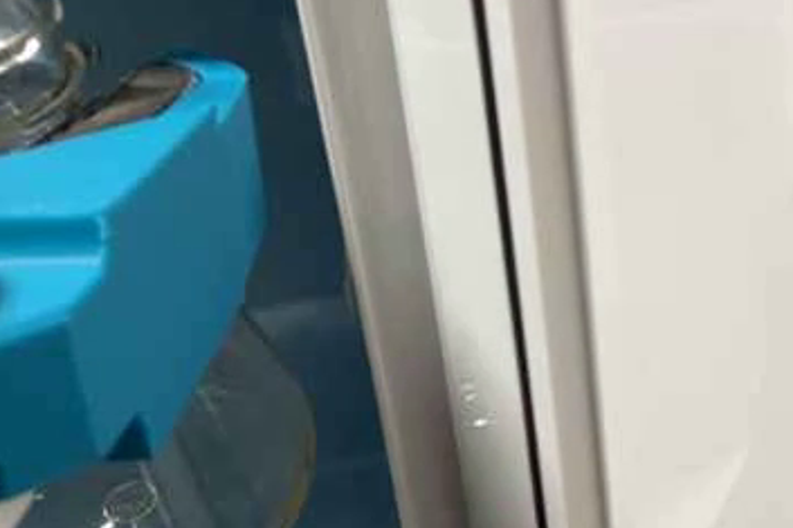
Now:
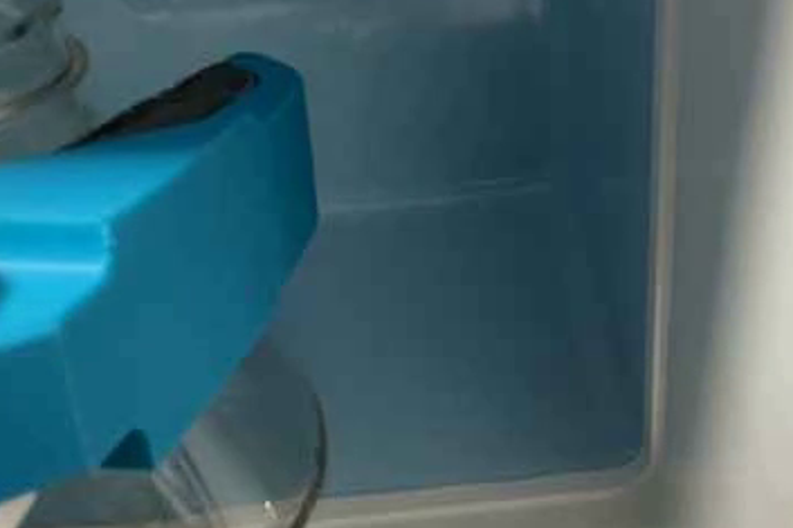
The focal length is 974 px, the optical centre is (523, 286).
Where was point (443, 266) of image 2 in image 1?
[300, 527]
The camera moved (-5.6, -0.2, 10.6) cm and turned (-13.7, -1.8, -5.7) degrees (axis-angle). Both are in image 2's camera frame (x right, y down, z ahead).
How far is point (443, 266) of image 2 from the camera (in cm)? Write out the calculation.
In image 1: (300, 527)
Lens distortion: small
Without the rotation = (300, 527) rotated by (13.7, 1.8, 5.7) degrees = (327, 268)
Parallax in x = 327 - 443 = -116 px
Pixels from centre = 327 - 523 = -196 px
Depth = (focal length × move right - pixels from centre × move ahead) / parallax = (974 × (-5.6) - (-196) × 10.6) / (-116) = (-5454.4 - (-2077.6)) / (-116) = -3376.8 / (-116) = 29.1 cm
